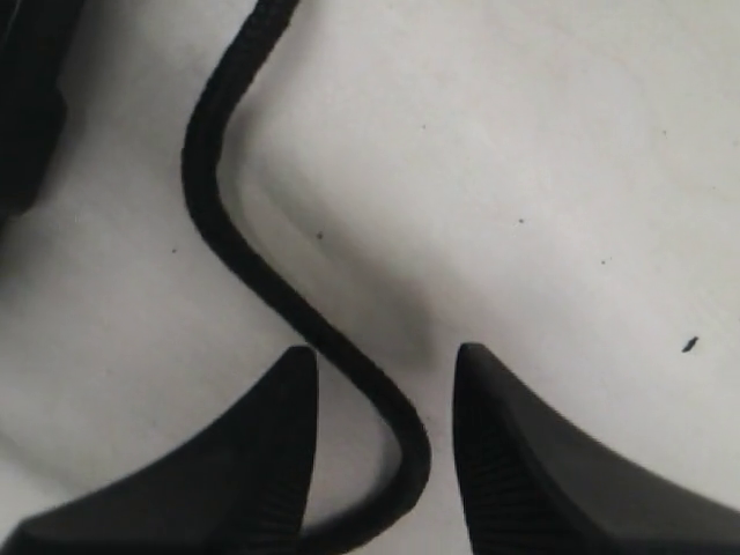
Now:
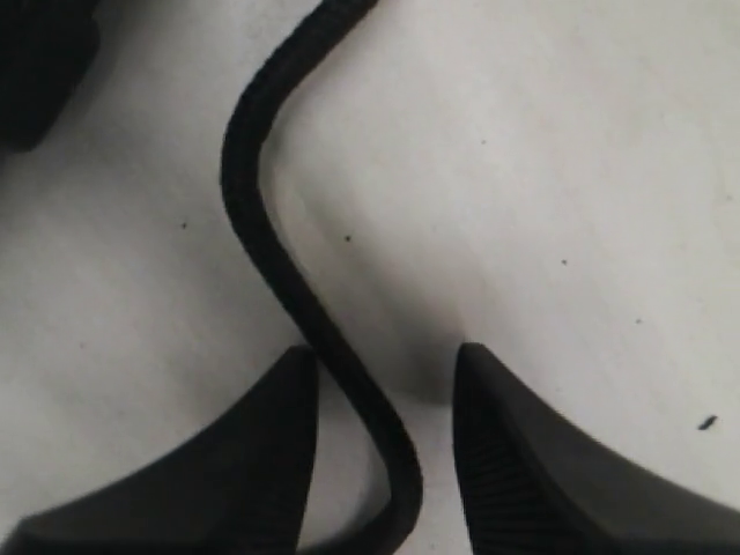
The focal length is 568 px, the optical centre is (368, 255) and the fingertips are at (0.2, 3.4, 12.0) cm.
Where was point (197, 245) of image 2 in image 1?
[188, 266]
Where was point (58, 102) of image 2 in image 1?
[40, 165]
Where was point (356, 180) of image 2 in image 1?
[316, 180]
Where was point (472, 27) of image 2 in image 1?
[392, 23]
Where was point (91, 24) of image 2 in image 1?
[58, 96]
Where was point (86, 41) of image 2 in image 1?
[55, 114]
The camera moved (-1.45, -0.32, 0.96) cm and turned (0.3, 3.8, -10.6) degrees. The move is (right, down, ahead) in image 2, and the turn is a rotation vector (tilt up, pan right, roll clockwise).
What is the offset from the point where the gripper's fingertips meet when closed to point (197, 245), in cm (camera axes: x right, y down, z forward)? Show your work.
Same point in image 1: (188, 266)
Lens distortion: small
Corrected for the turn = (188, 266) rotated by (-0.3, -3.8, 10.6) degrees = (147, 232)
Parallax in x = 147 − 197 = -50 px
Pixels from centre = 147 − 368 = -221 px
Depth = (focal length × move right − pixels from centre × move ahead) ÷ parallax = (568 × (-1.45) − (-221) × 0.96) ÷ (-50) = (-823.6 − (-212.16)) ÷ (-50) = -611.44 ÷ (-50) = 12.2 cm
Right of the camera = (x − centre x) × depth ÷ focal length = (197 − 368) × 12.2 ÷ 568 = -3.7 cm
Down from the camera = (y − centre y) × depth ÷ focal length = (245 − 255) × 12.2 ÷ 568 = -0.2 cm
Offset = (right, down, depth) − fingertips = (-3.7, -0.2, 12.2) − (0.2, 3.4, 12.0) = (-3.9, -3.6, 0.2) cm
Between the fingers? no
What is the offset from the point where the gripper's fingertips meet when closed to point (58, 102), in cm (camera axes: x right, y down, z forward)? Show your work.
Same point in image 1: (40, 165)
Lens distortion: small
Corrected for the turn = (40, 165) rotated by (-0.3, -3.8, 10.6) degrees = (12, 100)
Parallax in x = 12 − 58 = -46 px
Pixels from centre = 12 − 368 = -356 px
Depth = (focal length × move right − pixels from centre × move ahead) ÷ parallax = (568 × (-1.45) − (-356) × 0.96) ÷ (-46) = (-823.6 − (-341.76)) ÷ (-46) = -481.84 ÷ (-46) = 10.5 cm
Right of the camera = (x − centre x) × depth ÷ focal length = (58 − 368) × 10.5 ÷ 568 = -5.7 cm
Down from the camera = (y − centre y) × depth ÷ focal length = (102 − 255) × 10.5 ÷ 568 = -2.8 cm
Offset = (right, down, depth) − fingertips = (-5.7, -2.8, 10.5) − (0.2, 3.4, 12.0) = (-5.9, -6.2, -1.5) cm
Between the fingers? no
